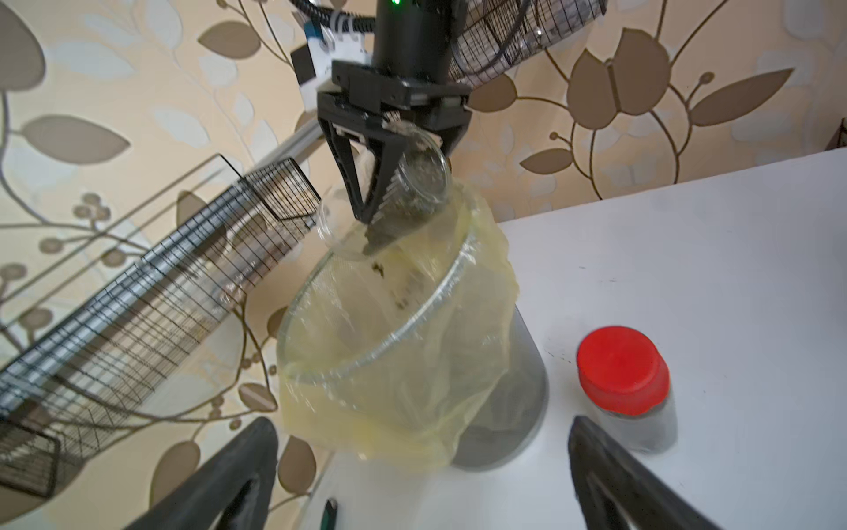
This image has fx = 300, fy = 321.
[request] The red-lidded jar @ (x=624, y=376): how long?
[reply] 12.5 cm.
